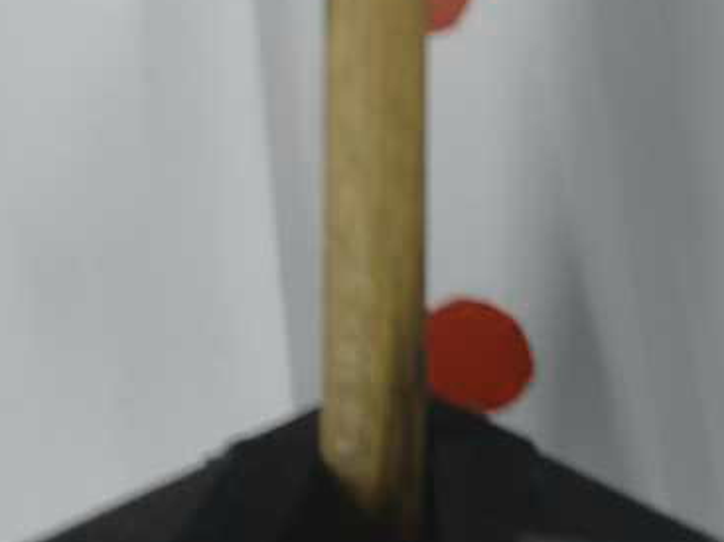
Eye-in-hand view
How far back is the spot at column 559, row 10 relative to the spot at column 261, row 491, as seen by the camera? -> Estimated 126 mm.
So how far away from us is the spot at column 275, row 296 in this picture? -> Depth: 227 mm.
Check if the spot at column 695, row 367 is closer to camera than the spot at column 371, row 28. -> No
If you stretched a string from the spot at column 371, row 28 straight to the spot at column 275, row 296, how long would it be? -> Just about 103 mm.
How far off is the spot at column 97, row 395 from whoever took this picture? -> The spot at column 97, row 395 sits about 223 mm away.
Compute the depth of the spot at column 640, row 452 in camera coordinates. -> Depth: 202 mm.
How far apart, point to point, are the spot at column 97, row 395 and the spot at column 261, row 491? -> Around 130 mm, point to point.
